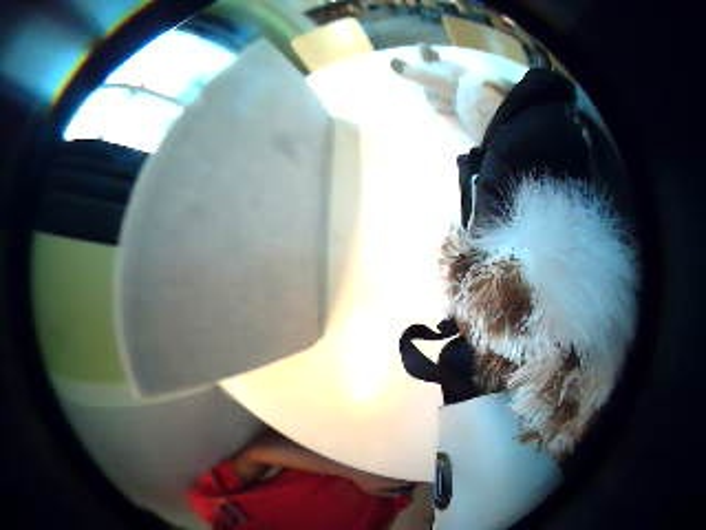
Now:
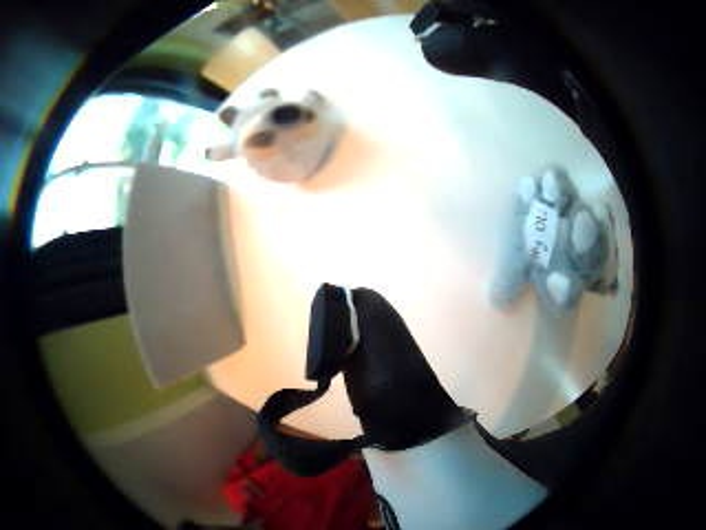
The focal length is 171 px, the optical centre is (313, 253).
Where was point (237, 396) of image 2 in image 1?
[255, 400]
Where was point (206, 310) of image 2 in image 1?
[304, 268]
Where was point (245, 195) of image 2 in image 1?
[398, 140]
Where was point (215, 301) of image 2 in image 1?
[317, 259]
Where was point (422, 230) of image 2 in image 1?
out of view
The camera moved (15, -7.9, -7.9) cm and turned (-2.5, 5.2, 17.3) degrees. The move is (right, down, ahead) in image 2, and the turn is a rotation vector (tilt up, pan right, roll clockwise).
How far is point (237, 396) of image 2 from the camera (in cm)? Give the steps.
Same point in image 1: (255, 400)
Lens distortion: too large to triangulate
Depth ~ 32.9 cm
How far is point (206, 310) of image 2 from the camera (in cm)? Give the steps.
Same point in image 1: (304, 268)
Lens distortion: too large to triangulate
Depth ~ 23.3 cm
